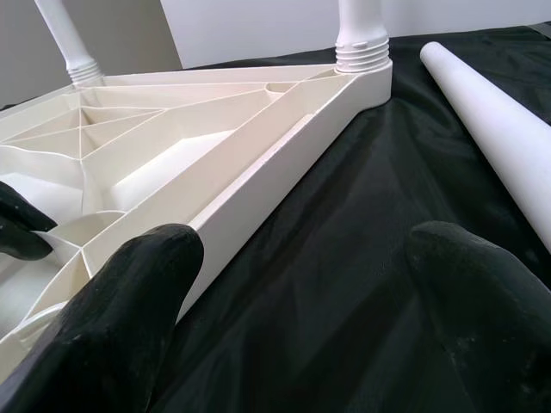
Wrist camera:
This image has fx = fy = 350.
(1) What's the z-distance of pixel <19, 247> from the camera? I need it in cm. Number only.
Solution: 17.7
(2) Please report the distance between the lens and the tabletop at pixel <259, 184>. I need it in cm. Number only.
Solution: 19.2
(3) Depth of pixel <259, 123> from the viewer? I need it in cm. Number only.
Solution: 24.5
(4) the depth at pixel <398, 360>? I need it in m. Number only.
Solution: 0.124
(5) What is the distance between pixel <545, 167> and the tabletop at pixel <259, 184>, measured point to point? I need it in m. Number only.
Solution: 0.139
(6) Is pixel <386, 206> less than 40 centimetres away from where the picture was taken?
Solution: Yes.
